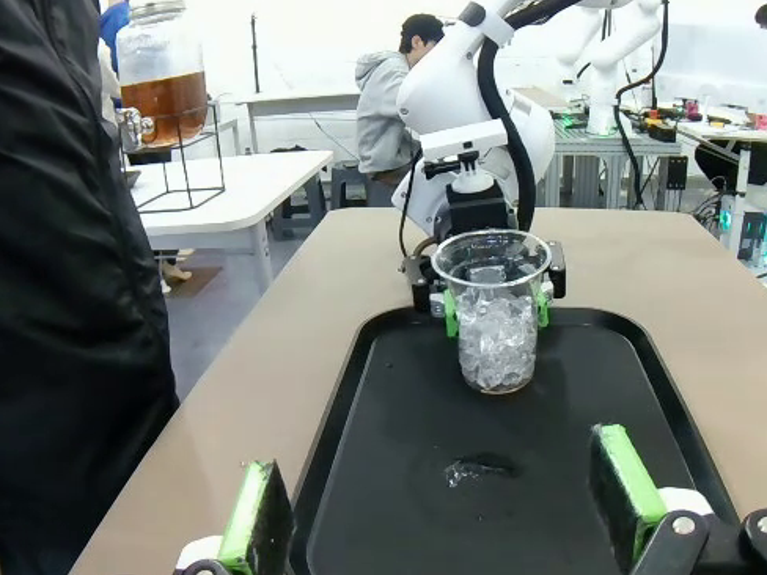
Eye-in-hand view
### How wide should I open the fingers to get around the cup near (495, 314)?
8.4 centimeters

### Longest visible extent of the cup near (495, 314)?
13.0 centimeters

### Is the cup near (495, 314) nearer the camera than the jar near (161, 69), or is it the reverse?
The cup

